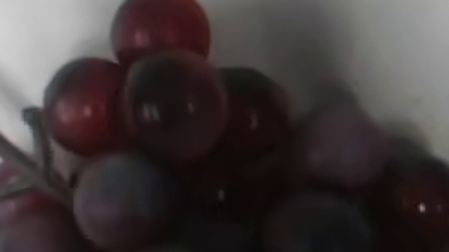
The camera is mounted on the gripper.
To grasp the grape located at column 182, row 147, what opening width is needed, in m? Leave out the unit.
0.017
